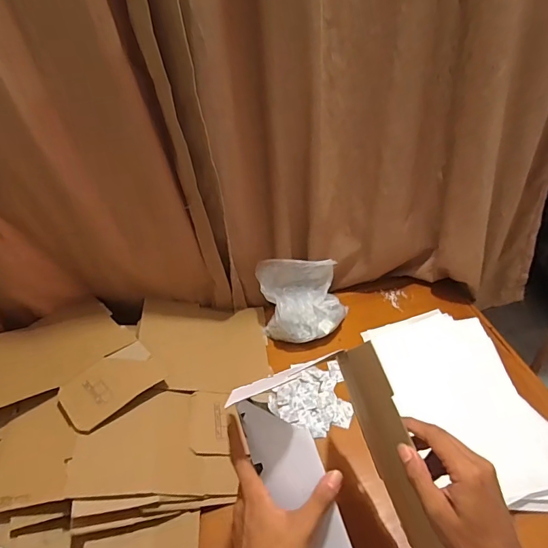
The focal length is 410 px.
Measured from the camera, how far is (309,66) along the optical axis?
0.69 metres

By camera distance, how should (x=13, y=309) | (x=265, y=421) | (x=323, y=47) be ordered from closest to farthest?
(x=265, y=421) < (x=323, y=47) < (x=13, y=309)

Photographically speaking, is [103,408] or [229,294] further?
[229,294]

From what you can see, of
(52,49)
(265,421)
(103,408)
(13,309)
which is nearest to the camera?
(265,421)

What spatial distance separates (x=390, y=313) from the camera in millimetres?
1063

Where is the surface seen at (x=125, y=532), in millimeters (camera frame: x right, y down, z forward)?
(-257, 446, 709)

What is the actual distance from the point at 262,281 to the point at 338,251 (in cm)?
21.0

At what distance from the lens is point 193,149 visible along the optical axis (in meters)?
0.74

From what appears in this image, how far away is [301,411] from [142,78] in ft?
2.28

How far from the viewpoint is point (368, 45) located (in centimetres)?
71.4

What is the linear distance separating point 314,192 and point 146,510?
693 mm

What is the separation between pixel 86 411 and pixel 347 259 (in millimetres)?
682

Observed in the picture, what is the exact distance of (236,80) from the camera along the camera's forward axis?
2.355 ft

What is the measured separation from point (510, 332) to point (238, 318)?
64.18 inches

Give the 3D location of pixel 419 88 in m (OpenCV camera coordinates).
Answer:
(0.270, -0.343, 0.760)

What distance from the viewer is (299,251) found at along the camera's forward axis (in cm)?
101.3

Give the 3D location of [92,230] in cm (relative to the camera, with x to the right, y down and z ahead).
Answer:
(-39.0, -9.3, 88.2)

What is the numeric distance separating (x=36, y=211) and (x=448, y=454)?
0.83m

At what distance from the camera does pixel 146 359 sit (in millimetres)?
892

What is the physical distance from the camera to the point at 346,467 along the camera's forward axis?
0.79m

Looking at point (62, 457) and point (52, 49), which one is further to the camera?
point (62, 457)

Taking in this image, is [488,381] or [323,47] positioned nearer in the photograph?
[323,47]

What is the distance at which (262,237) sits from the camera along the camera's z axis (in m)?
0.96
